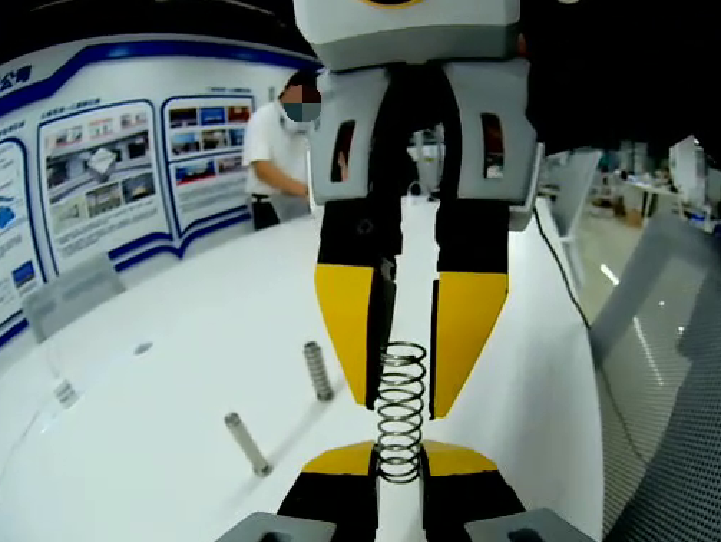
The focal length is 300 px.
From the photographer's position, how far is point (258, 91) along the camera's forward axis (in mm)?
2500

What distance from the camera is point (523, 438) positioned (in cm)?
17.7

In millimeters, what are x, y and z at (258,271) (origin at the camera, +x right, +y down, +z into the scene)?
(-238, -2, 683)

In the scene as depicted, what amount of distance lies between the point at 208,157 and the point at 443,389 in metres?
2.67

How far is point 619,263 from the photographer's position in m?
1.96

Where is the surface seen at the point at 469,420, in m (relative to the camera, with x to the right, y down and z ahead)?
(0.084, 0.117, 0.207)

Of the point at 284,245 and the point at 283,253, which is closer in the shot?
the point at 283,253

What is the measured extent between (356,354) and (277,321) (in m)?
0.36

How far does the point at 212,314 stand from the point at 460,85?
1.681 feet

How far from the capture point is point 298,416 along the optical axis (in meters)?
0.24

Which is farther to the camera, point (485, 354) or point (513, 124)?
point (485, 354)

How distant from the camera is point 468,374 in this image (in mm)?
79

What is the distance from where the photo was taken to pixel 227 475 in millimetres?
181

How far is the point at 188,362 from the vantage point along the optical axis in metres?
0.35

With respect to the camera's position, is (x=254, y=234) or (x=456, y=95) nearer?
(x=456, y=95)

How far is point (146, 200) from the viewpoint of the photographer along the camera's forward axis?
69.87 inches

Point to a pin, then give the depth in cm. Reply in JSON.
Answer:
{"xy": [317, 370], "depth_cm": 24.6}

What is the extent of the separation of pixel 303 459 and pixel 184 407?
6.28 inches
